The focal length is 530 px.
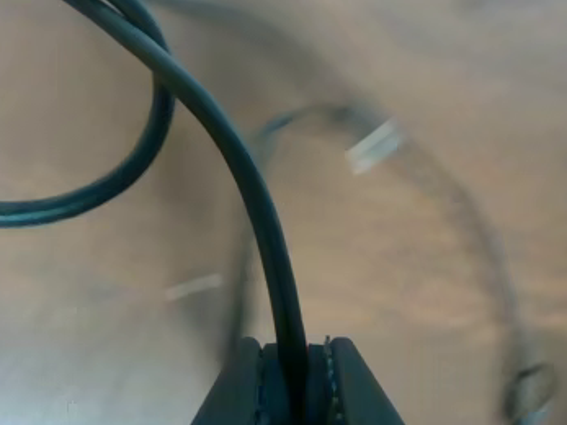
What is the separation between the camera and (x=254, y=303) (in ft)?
0.992

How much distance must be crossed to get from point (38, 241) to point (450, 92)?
0.287 meters

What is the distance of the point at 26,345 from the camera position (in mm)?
262

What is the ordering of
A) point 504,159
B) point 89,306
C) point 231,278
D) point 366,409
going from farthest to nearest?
point 504,159 > point 231,278 > point 89,306 > point 366,409

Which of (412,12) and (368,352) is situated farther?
(412,12)

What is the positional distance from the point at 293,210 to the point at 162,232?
0.079 m

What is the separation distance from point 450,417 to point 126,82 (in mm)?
279

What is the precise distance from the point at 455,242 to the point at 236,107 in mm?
170

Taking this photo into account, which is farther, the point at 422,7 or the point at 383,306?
the point at 422,7

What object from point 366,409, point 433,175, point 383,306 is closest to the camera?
point 366,409

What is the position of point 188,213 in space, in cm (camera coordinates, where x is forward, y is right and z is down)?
(30.1, -5.3, 0.0)

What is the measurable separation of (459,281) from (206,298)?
0.168m

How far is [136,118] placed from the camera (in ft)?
0.987

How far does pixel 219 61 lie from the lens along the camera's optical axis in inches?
12.77

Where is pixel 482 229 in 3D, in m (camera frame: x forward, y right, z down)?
(0.365, 0.138, 0.012)

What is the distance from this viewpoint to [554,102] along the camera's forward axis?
0.415 metres

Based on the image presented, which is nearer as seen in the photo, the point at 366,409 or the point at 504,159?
the point at 366,409

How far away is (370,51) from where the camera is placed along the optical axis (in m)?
0.364

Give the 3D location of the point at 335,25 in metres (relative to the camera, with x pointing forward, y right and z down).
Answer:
(0.358, 0.036, -0.129)

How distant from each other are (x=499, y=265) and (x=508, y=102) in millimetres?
128

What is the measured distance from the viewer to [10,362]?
25.9 cm

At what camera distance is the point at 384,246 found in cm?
33.7

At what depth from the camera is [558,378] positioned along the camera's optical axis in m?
0.361
